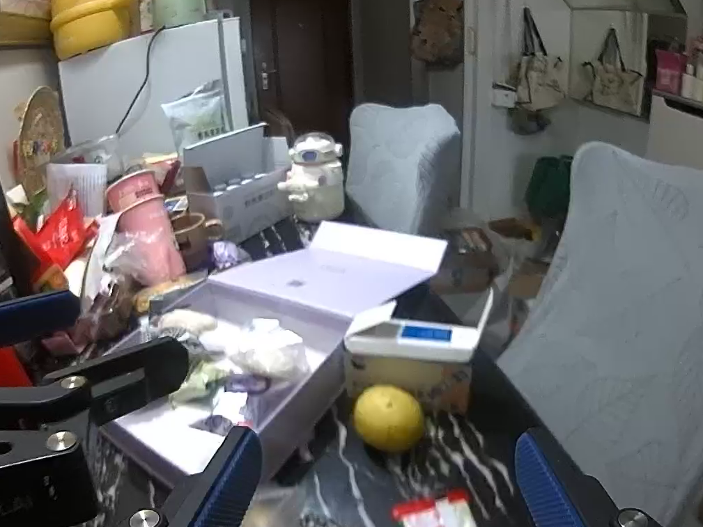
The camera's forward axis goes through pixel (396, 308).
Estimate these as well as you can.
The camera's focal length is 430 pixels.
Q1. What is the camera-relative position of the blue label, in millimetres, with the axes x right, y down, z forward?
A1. (33, 16, 376)

